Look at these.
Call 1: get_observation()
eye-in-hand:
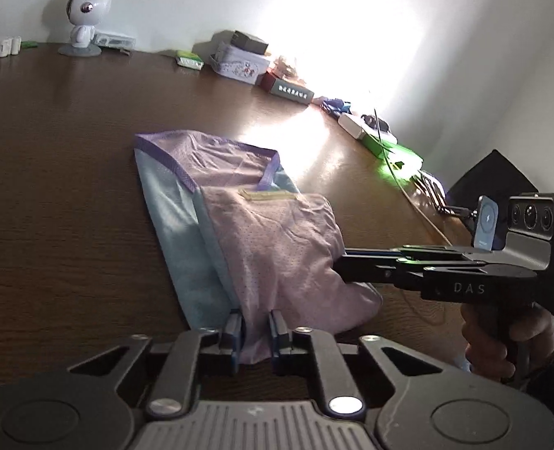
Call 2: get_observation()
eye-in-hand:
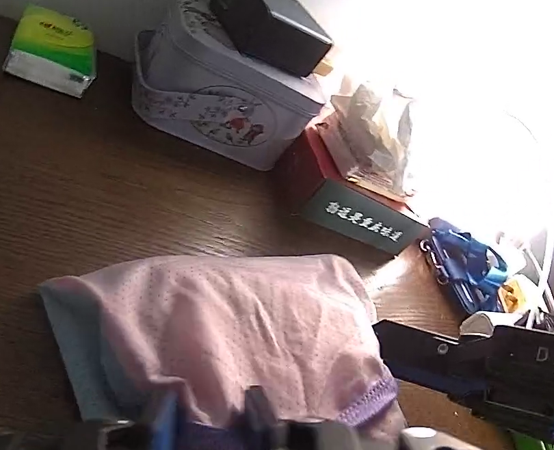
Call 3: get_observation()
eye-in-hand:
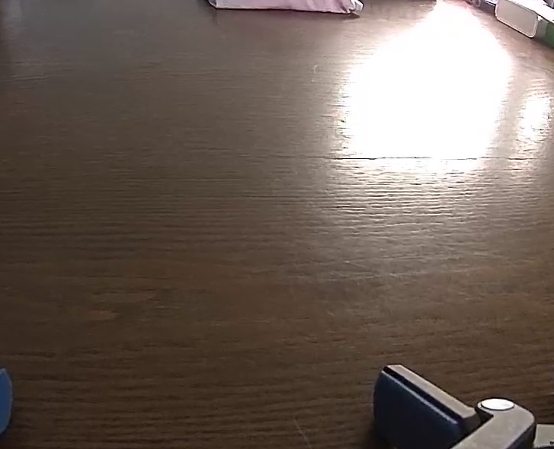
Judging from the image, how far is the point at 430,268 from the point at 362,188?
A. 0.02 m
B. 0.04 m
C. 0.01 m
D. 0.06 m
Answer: D.
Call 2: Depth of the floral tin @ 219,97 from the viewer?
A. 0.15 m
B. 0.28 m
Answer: B.
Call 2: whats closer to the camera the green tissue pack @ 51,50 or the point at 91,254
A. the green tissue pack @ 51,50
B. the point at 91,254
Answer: B.
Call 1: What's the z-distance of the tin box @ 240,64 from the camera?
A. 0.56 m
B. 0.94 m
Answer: A.
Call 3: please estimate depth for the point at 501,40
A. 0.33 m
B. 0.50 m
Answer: B.
